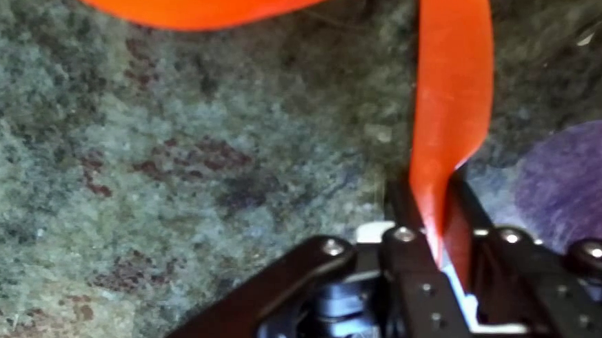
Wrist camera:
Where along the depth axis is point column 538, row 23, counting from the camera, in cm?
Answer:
Somewhere near 13.9 cm.
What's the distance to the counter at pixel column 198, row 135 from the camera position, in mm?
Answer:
About 171 mm from the camera.
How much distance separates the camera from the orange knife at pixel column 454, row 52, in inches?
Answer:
Around 5.7 in.
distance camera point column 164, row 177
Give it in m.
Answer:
0.180 m or so.
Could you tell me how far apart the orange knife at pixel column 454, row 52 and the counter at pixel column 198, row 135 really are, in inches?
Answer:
Roughly 3.4 in in a straight line.
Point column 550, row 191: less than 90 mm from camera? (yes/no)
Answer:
no
